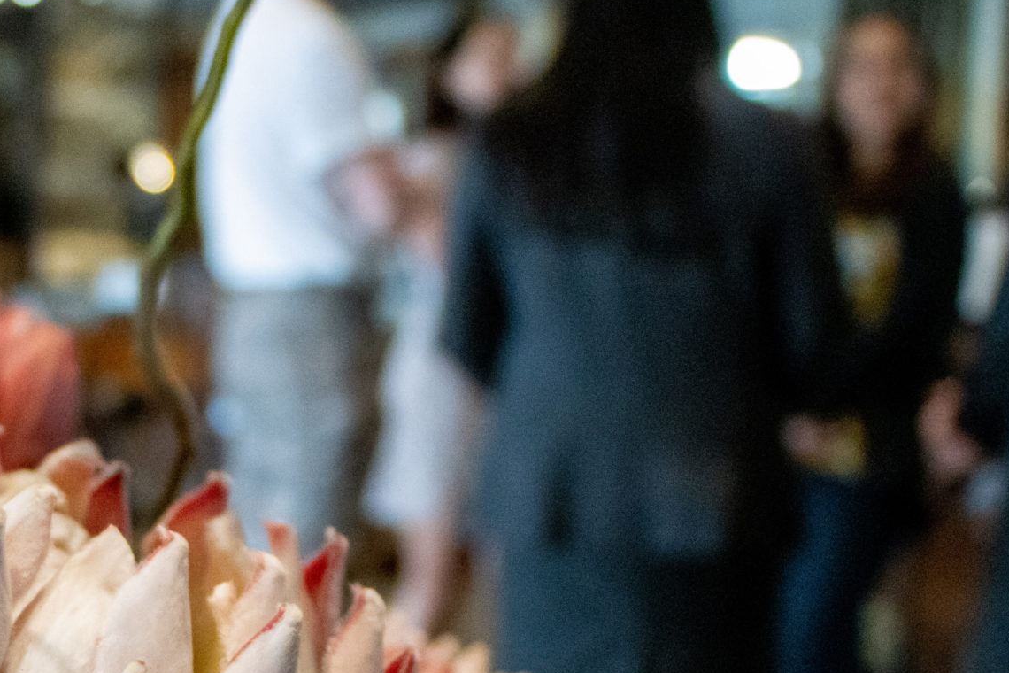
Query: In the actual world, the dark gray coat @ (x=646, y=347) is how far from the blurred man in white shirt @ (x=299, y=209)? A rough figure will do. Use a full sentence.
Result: Taking depth into account, the dark gray coat @ (x=646, y=347) and the blurred man in white shirt @ (x=299, y=209) are 4 ft apart.
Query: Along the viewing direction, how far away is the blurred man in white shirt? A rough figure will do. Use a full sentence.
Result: From the lens, the blurred man in white shirt is about 13 ft away.
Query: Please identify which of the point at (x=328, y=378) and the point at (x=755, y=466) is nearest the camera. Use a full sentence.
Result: When the point at (x=328, y=378) and the point at (x=755, y=466) are compared by distance to the camera, the closer is the point at (x=755, y=466).
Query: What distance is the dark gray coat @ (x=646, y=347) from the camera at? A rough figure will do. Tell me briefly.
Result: The depth of the dark gray coat @ (x=646, y=347) is 9 ft.
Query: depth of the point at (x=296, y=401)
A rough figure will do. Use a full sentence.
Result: The z-distance from the camera to the point at (x=296, y=401) is 13 ft.
